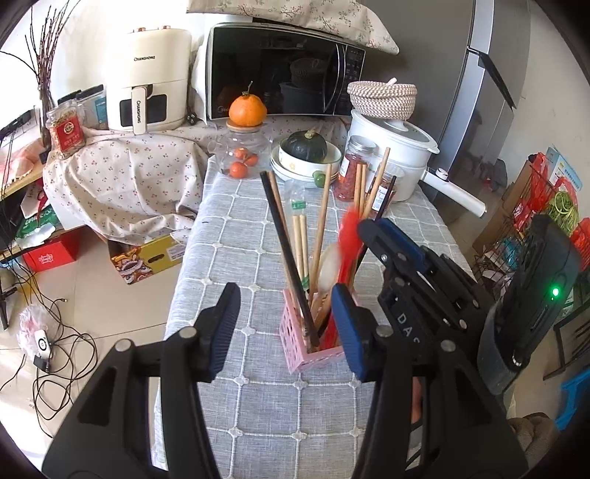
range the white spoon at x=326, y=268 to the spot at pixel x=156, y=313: 58.2 cm
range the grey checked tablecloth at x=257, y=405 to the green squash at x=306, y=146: 48.6 cm
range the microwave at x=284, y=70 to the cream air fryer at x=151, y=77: 33.0 cm
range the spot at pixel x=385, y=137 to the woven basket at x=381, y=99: 9.7 cm
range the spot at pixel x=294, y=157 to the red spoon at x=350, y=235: 35.0 cm
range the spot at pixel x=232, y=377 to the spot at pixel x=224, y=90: 55.9 cm
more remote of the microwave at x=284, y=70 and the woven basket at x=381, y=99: The microwave
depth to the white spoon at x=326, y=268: 21.6 cm
